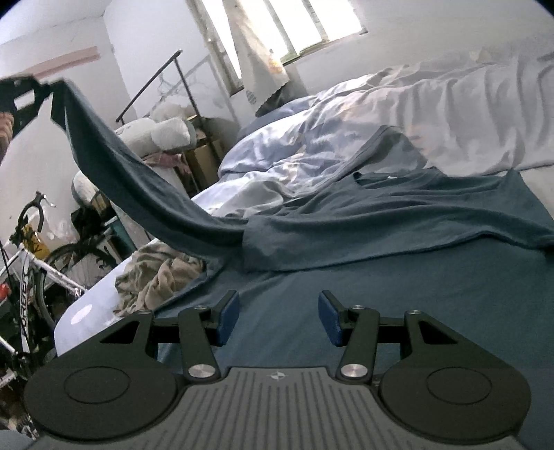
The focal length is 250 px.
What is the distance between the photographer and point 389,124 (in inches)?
25.02

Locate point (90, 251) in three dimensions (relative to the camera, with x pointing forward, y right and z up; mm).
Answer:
(1354, -1191, -120)

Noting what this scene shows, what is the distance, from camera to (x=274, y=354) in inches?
9.25

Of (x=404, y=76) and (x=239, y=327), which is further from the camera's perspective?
(x=404, y=76)

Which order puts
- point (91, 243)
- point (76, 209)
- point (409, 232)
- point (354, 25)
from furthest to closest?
point (76, 209), point (91, 243), point (354, 25), point (409, 232)

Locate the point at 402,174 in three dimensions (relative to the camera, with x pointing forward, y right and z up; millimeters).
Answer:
(422, 227, 106)

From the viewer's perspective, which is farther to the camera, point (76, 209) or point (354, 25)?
point (76, 209)

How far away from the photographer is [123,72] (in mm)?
1810

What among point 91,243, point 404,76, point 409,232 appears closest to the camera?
point 409,232

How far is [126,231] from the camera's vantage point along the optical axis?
1489 millimetres

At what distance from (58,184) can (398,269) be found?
2224 mm

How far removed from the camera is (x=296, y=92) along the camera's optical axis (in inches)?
49.14

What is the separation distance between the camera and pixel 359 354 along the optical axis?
0.209ft

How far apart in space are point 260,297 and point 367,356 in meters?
0.273

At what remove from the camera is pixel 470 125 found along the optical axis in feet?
1.552

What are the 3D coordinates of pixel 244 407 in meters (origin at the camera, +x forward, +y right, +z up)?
(0.044, -0.006, -0.036)

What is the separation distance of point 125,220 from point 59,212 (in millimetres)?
797

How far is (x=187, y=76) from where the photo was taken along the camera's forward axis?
5.012 ft

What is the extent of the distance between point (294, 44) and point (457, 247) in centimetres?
142.6

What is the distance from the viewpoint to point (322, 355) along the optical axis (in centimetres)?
21.2

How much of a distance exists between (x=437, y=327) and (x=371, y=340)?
0.086ft

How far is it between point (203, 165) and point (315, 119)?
855mm

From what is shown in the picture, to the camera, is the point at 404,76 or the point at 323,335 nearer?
the point at 323,335
